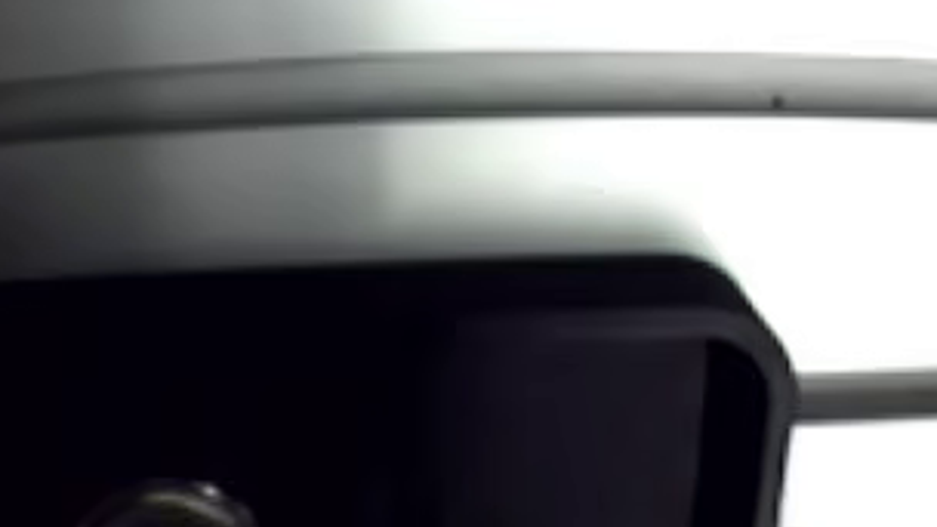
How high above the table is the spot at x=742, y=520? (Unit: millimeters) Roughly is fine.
about 17 mm
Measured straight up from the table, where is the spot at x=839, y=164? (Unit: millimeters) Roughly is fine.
about 0 mm
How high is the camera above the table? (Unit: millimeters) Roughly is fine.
about 160 mm
